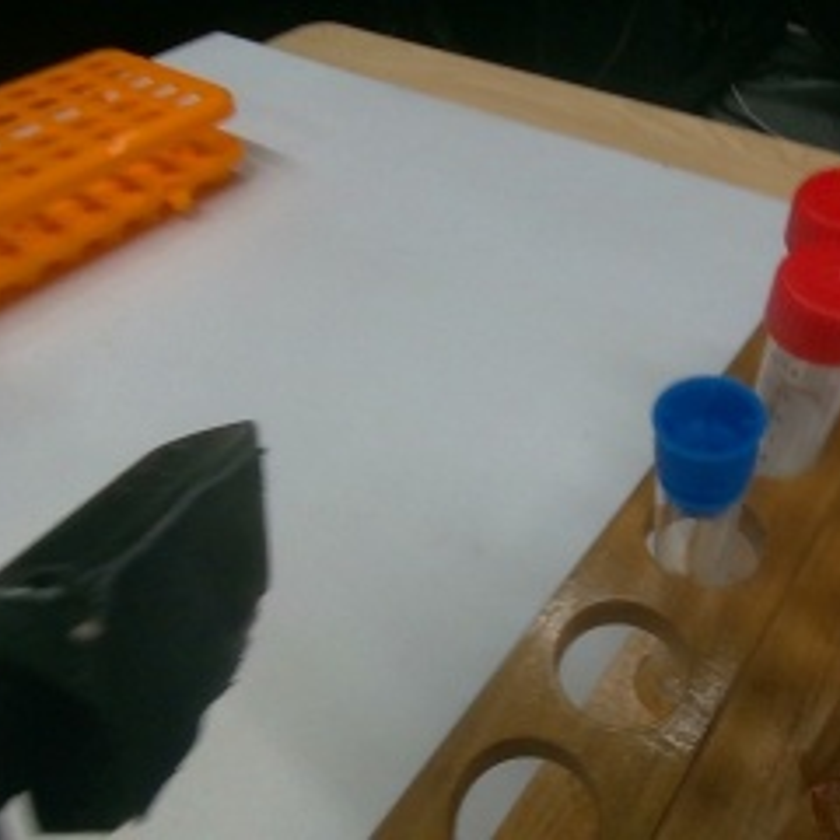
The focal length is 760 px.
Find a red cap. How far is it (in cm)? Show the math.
Position in the image: (834, 306)
Opposite edges: (836, 246), (836, 362)
Size in the image = 362 − 246 = 116 px
True size ≈ 2.0 cm
Depth = focal length × true size / size in the image = 760 × 2.0 / 116 = 13.1 cm
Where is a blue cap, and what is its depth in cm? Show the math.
Position in the image: (712, 421)
Opposite edges: (708, 379), (708, 512)
Size in the image = 512 − 379 = 133 px
True size ≈ 2.0 cm
Depth = focal length × true size / size in the image = 760 × 2.0 / 133 = 11.4 cm
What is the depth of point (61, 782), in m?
0.06
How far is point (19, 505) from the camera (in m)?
0.27
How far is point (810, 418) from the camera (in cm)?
14.0
